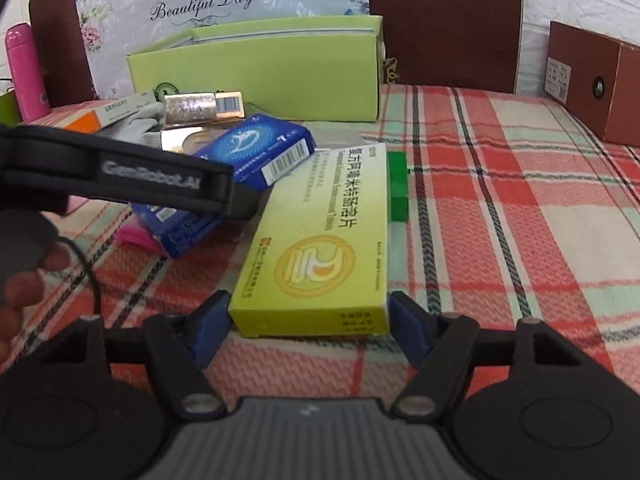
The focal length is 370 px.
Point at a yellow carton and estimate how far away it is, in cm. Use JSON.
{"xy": [313, 275], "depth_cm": 13.7}
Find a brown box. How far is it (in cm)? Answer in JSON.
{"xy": [603, 69], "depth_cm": 27.6}
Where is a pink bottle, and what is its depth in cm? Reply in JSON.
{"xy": [19, 42], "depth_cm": 47.4}
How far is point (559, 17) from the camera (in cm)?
38.3
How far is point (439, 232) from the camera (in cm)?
21.7
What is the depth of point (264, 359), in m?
0.150
